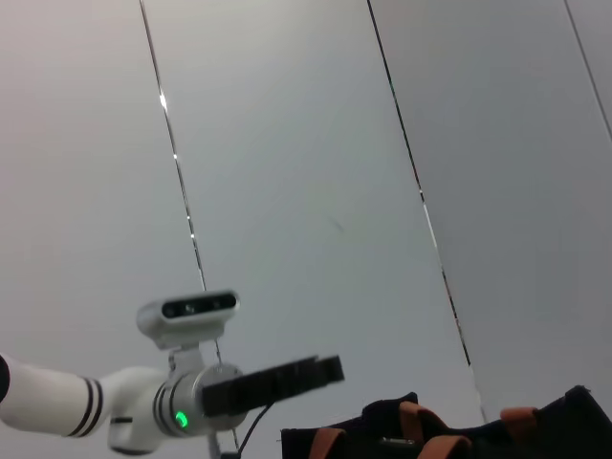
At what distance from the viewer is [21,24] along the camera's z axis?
90.4 centimetres

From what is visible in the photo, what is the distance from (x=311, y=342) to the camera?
946mm

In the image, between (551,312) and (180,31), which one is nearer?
(551,312)

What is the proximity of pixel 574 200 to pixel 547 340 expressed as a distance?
0.214 metres

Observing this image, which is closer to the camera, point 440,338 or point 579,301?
point 579,301

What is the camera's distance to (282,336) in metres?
0.935

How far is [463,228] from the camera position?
0.953 metres

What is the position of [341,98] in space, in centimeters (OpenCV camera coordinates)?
(5.2, -23.8, 104.0)

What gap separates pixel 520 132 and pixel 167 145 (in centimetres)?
53.5

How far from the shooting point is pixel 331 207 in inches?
39.24

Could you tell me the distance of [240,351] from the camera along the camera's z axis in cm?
91.2

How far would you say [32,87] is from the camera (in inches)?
35.03

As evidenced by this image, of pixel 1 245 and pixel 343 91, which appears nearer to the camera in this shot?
pixel 1 245

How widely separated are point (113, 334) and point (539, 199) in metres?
0.635

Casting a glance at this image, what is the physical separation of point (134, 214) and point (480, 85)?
0.556m

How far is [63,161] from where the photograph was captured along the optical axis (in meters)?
0.882

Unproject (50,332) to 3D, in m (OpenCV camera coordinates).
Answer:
(-0.374, 0.145, 0.833)

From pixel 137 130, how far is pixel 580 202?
0.654m

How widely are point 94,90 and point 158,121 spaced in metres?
0.106

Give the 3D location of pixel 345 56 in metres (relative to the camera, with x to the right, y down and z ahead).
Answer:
(0.060, -0.316, 1.056)

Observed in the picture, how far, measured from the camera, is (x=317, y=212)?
988 mm
